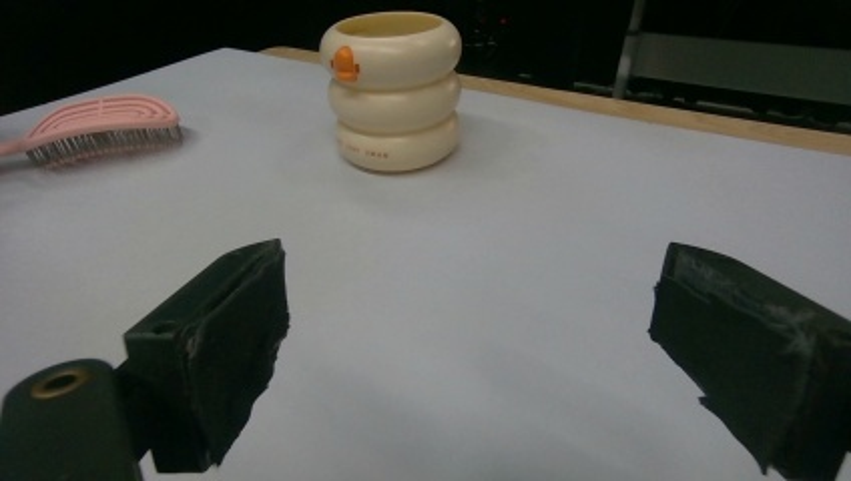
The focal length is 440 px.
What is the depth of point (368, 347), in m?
0.210
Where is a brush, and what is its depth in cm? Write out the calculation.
Pixel: (101, 121)
Edges: (83, 103), (94, 157)
Span in pixels = √((94 − 83)² + (157 − 103)²) = 55 px
Real span ≈ 4.7 cm
Depth = focal length × real span ÷ span in pixels = 440 × 4.7 ÷ 55 = 37.6 cm
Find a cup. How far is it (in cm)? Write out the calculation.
Pixel: (394, 91)
Edges: (330, 93), (458, 93)
Span in pixels = 458 − 330 = 128 px
Real span ≈ 9.3 cm
Depth = focal length × real span ÷ span in pixels = 440 × 9.3 ÷ 128 = 32.0 cm
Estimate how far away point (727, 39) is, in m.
1.403
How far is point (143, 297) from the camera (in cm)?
24.3
